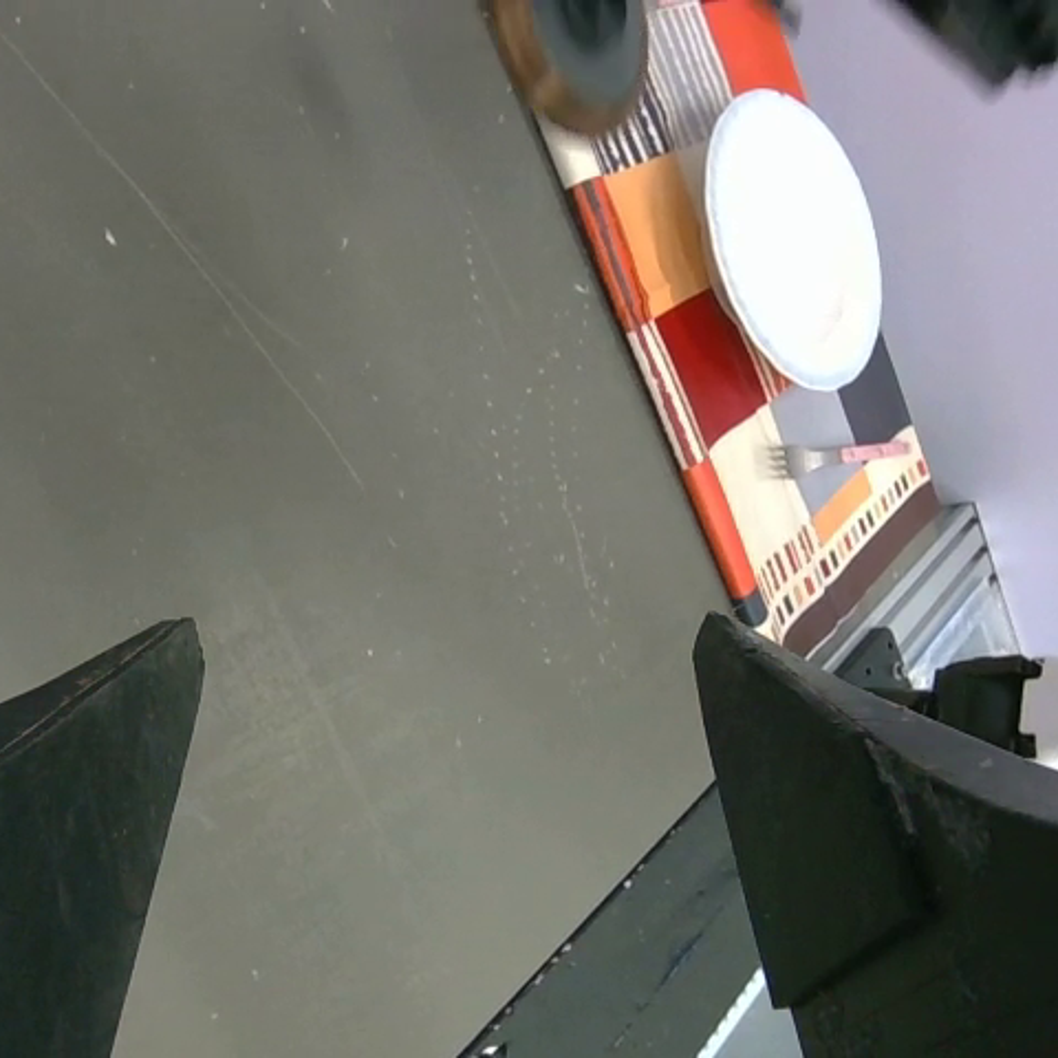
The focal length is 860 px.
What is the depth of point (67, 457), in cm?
33.1
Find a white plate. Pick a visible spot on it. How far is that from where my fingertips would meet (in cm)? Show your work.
Where the fingertips would meet: pixel (444, 641), depth ≈ 14.9 cm
White plate: pixel (792, 236), depth ≈ 60.6 cm
Ahead = object depth - fingertip depth = 60.6 - 14.9 = 45.7 cm
Right of the fingertips ≈ 25.0 cm
Down from the fingertips ≈ -22.7 cm
Total distance = √(ahead² + right² + down²) = √(45.7² + 25.0² + (-22.7)²) = 56.8 cm
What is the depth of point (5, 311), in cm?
32.4
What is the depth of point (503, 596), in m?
0.451
